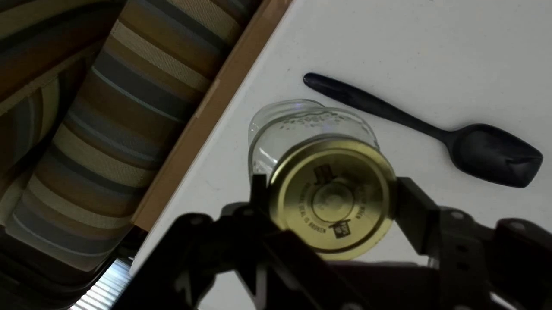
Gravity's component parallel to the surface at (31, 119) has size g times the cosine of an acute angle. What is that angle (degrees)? 7°
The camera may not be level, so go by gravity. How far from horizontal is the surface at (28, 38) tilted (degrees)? 61°
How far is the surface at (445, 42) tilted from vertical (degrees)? 90°
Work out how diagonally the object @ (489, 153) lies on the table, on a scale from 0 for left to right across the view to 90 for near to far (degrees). 23°
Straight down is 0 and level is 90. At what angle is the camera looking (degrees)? 14°
